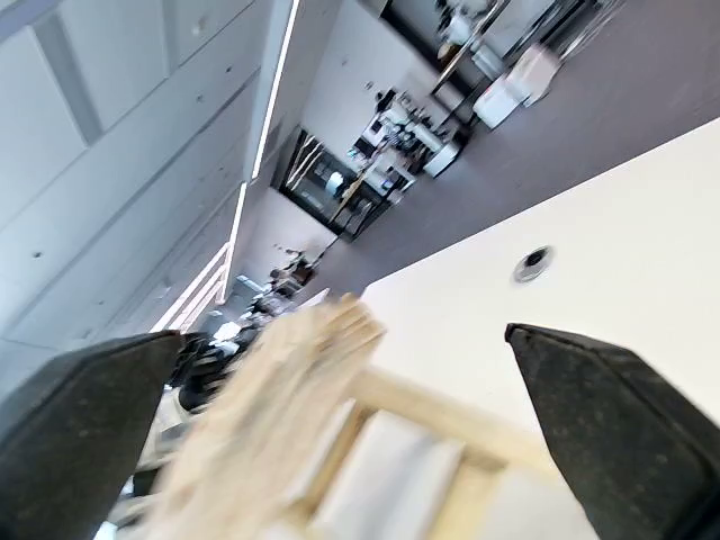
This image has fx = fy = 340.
depth from camera for pixel (599, 420)
Use cm. Round it. Leave out the unit. -> 7
depth from camera for pixel (604, 404)
Use cm. Round it. Leave out the unit. -> 6
depth from camera for pixel (135, 378)
Use cm. Round it. Leave out the unit. -> 8
depth from camera for pixel (708, 136)
Use cm. Round it. Leave out the unit. -> 33
depth from camera for pixel (123, 446)
Use cm. Round it. Leave out the unit. -> 7
depth from camera for pixel (645, 162)
Use cm. Round it. Leave out the unit. -> 38
Length of the straight line joining pixel (135, 378) and pixel (645, 162)? Use cm. Round it. Leave out the unit. -> 51
Estimate the distance from the camera to pixel (503, 231). Use cm. Round it. Leave out the unit. -> 55
